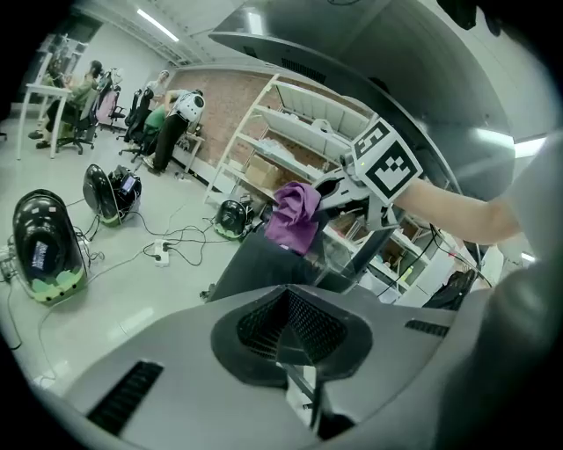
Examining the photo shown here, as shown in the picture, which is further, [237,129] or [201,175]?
[201,175]

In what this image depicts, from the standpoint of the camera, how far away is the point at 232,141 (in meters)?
1.455

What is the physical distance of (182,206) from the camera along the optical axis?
4.253 ft

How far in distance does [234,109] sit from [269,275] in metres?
3.058

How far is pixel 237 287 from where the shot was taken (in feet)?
0.554

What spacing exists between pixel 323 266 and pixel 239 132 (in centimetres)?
181.6

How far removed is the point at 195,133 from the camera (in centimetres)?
211.0

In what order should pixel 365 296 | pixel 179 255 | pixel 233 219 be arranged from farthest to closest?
pixel 233 219 → pixel 179 255 → pixel 365 296

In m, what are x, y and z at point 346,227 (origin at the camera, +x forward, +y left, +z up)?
(1.957, -0.967, -0.086)

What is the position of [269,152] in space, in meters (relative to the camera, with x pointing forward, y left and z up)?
(1.380, 0.159, 0.774)

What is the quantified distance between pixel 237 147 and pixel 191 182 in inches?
41.19

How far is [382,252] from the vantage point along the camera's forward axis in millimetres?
1861

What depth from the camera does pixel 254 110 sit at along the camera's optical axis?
1369 mm

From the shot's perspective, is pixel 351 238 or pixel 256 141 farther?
pixel 351 238

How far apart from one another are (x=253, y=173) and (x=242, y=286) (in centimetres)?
133.3

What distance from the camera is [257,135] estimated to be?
6.667 feet

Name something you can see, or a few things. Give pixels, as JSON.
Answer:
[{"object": "brick wall", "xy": [224, 97]}]

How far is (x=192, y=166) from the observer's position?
2.367 metres
